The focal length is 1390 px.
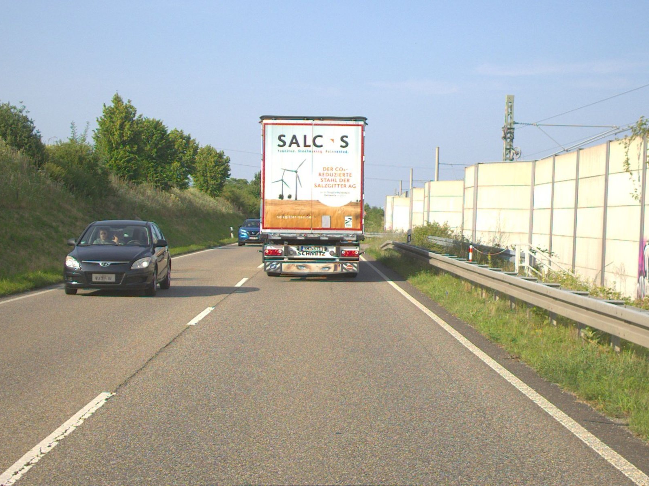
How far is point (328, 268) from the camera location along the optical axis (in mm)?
33261

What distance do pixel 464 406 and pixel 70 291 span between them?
1648cm

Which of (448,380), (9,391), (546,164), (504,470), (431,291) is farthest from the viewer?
(546,164)

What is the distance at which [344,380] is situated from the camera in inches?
512

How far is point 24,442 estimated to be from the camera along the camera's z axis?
9.16m

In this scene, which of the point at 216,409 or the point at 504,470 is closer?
the point at 504,470

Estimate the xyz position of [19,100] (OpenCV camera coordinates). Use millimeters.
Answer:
(-14610, -6788, 66603)

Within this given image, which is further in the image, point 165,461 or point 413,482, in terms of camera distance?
point 165,461

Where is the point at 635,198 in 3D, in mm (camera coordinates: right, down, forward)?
(9187, -1318, 41071)

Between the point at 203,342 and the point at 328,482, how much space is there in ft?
28.9

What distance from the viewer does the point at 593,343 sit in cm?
1543

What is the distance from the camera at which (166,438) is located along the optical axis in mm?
9465

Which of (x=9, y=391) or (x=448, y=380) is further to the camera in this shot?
(x=448, y=380)

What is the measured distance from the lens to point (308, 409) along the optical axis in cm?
1098

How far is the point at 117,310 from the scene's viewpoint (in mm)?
21889

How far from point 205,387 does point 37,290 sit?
15181mm

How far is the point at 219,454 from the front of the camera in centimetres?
902

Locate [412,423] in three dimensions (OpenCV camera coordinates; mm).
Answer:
(658, 1348, 10419)

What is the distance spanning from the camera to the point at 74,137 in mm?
74425

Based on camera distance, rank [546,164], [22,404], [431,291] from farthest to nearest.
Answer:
[546,164], [431,291], [22,404]

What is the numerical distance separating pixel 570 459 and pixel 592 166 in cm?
3991

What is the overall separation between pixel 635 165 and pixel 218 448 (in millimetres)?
33671

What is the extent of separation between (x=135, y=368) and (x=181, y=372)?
559mm
